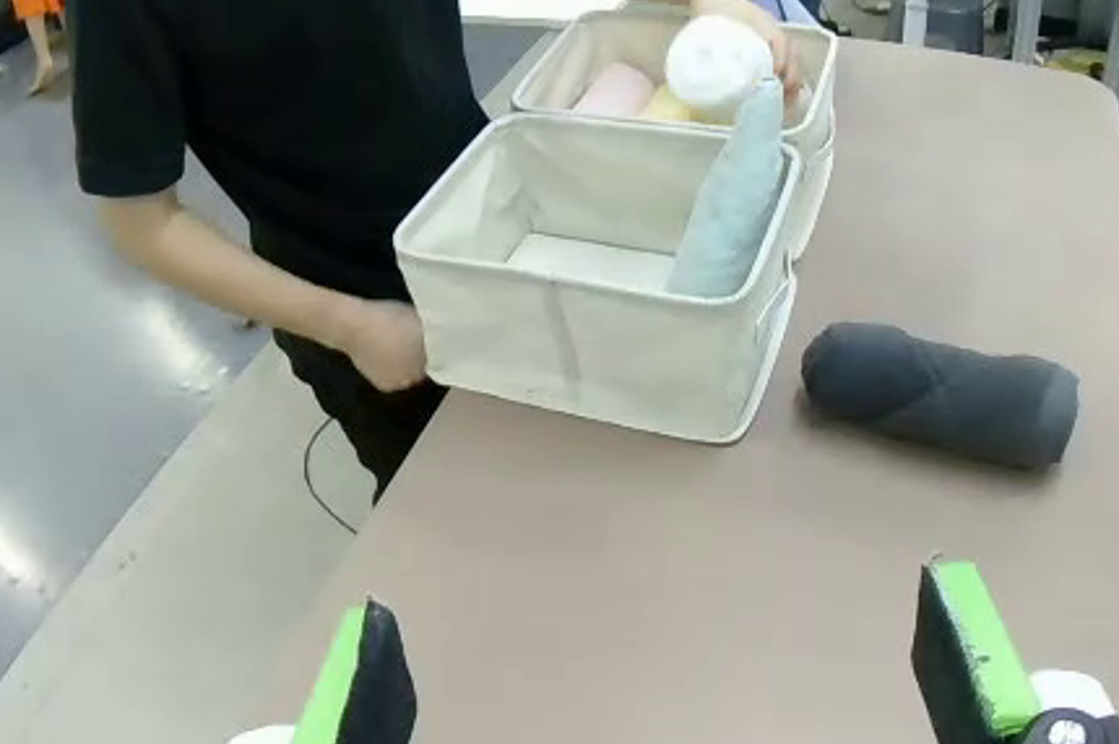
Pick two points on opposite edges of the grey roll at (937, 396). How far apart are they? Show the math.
Real size: about 7.3 cm
Opposite edges: (928, 444), (948, 347)
Size in the image = sqrt((948 - 928)^2 + (444 - 347)^2) = 99 px
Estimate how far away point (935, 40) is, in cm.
253.1
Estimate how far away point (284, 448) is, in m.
1.957
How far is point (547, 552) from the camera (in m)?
0.657
